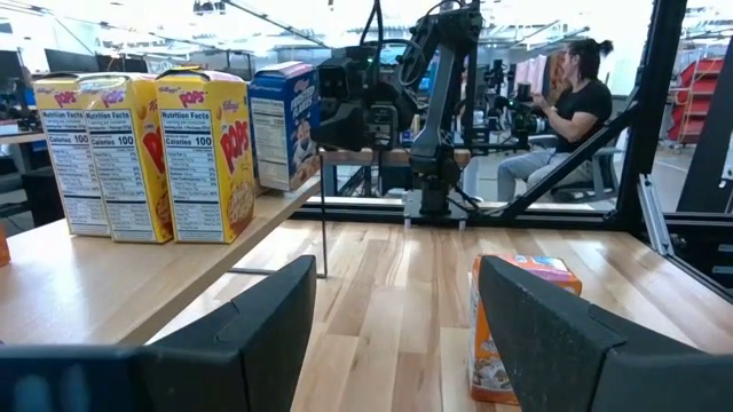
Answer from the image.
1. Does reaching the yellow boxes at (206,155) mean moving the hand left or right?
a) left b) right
a)
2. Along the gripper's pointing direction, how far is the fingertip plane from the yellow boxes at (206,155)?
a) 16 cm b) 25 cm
a)
